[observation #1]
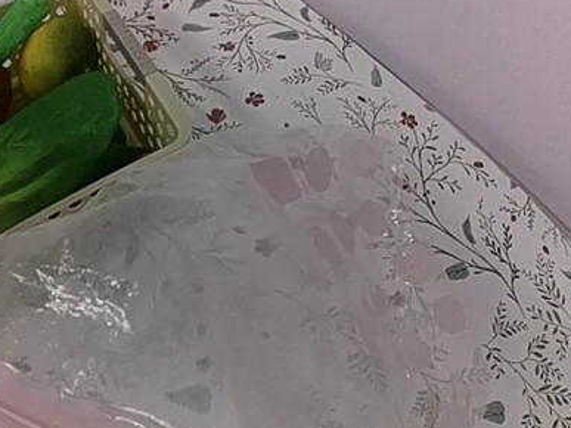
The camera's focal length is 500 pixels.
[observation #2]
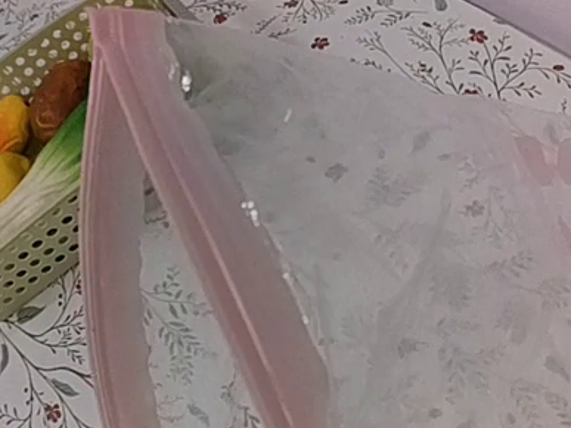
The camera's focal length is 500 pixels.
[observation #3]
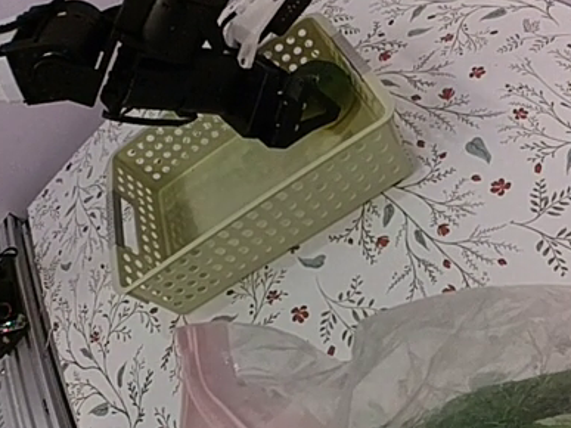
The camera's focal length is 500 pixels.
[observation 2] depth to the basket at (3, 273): 13.4 inches.
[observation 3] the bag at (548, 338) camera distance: 11.8 inches.
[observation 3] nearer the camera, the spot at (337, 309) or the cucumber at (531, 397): The cucumber at (531, 397).
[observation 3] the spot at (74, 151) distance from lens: 34.4 inches.
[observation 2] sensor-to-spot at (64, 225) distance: 13.8 inches.
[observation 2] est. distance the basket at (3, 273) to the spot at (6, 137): 5.6 inches.
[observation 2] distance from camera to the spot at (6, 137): 16.3 inches.
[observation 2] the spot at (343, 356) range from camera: 12.3 inches.
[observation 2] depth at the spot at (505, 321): 12.0 inches.
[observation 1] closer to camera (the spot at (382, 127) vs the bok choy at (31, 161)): The bok choy at (31, 161).
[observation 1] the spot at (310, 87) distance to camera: 18.2 inches.
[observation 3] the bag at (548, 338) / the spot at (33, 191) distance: 34.4 inches.
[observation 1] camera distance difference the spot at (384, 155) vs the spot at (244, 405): 5.0 inches.
